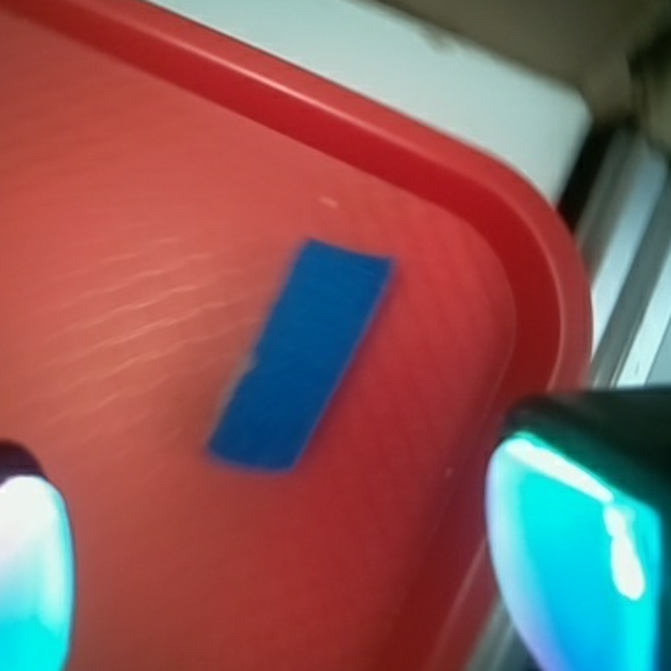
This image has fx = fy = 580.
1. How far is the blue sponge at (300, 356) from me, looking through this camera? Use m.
~0.173 m
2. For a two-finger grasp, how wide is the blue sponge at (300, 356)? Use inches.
~1.1 in
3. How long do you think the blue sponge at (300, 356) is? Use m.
~0.070 m
